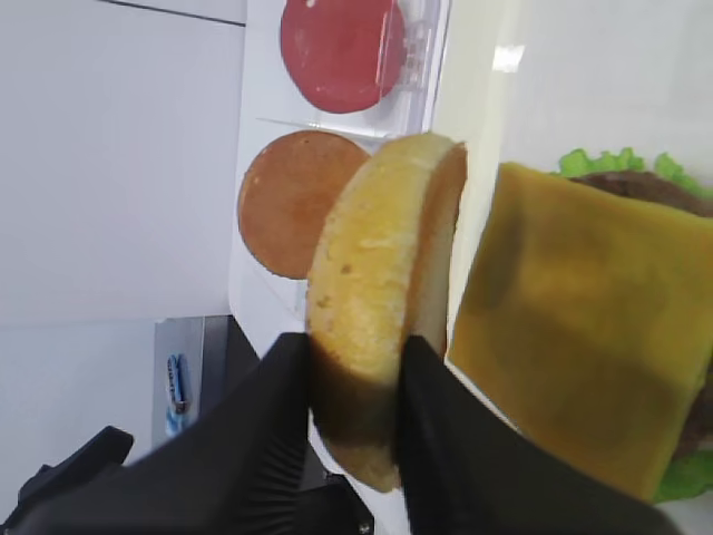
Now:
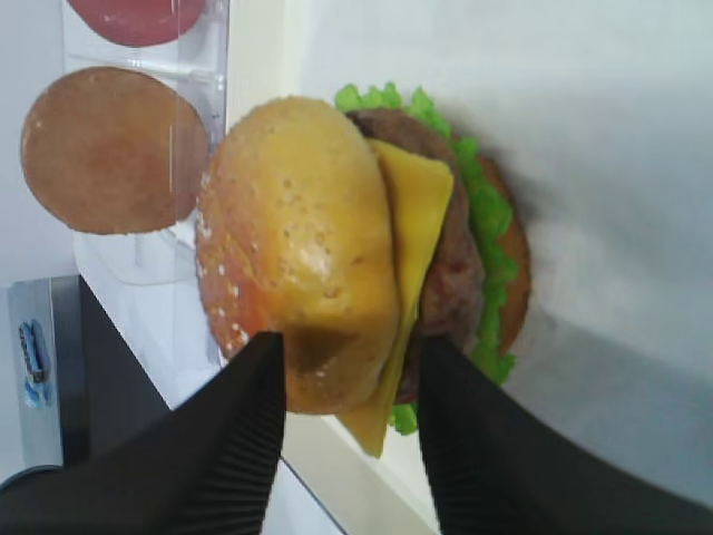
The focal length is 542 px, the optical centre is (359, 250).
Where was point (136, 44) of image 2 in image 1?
[340, 111]
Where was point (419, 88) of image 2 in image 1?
[664, 155]
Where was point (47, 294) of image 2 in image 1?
[199, 331]
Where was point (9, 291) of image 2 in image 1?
[158, 326]
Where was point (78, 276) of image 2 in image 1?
[228, 317]
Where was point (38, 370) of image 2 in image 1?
[180, 402]
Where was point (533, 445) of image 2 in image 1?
on the gripper
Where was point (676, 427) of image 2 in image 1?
out of view
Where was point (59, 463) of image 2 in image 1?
hidden
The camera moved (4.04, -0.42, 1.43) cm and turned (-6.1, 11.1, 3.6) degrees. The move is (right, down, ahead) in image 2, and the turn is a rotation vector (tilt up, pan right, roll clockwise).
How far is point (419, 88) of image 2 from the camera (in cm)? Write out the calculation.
Same point in image 1: (664, 155)
Lens distortion: small
Without the rotation = (664, 155) rotated by (6.1, -11.1, -3.6) degrees = (536, 90)
Disparity in x = 536 − 419 = 117 px
Pixels from centre = 536 − 359 = 177 px
Depth = (focal length × move right − pixels from centre × move ahead) ÷ disparity = (542 × 4.04 − 177 × 1.43) ÷ 117 = (2189.68 − 253.11) ÷ 117 = 1936.57 ÷ 117 = 16.6 cm
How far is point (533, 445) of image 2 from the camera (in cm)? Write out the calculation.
Same point in image 1: it moves with the camera, so can't triangulate
Estimated depth ≈ 7.5 cm
